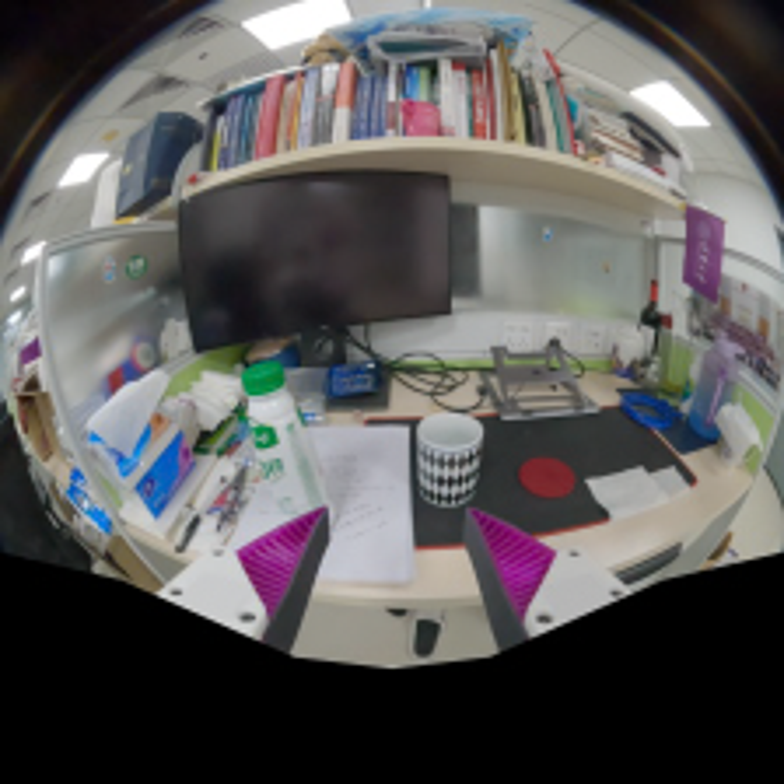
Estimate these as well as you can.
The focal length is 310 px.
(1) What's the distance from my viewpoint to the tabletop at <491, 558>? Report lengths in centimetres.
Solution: 9.6 centimetres.
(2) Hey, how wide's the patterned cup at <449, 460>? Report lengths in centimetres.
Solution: 7.4 centimetres.
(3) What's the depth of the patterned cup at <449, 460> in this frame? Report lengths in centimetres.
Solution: 33.0 centimetres.
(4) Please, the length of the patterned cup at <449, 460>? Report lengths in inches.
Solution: 4.6 inches.
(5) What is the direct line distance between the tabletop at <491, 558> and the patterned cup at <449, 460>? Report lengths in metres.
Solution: 0.236 metres.
